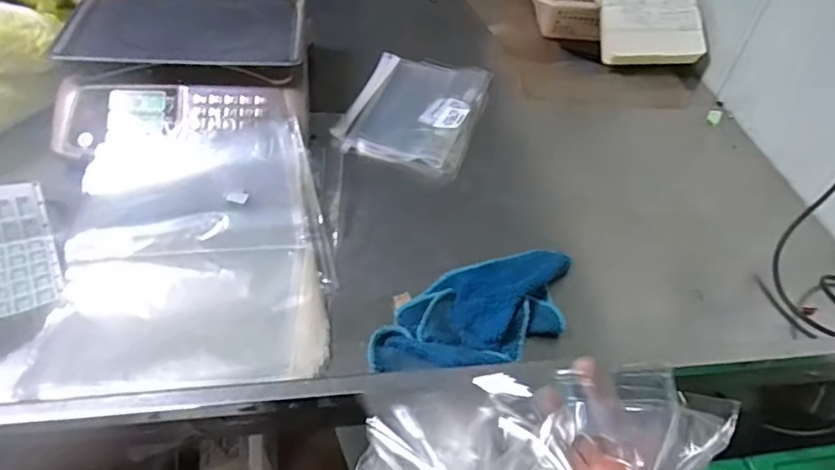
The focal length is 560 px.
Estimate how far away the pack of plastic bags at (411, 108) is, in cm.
90.9
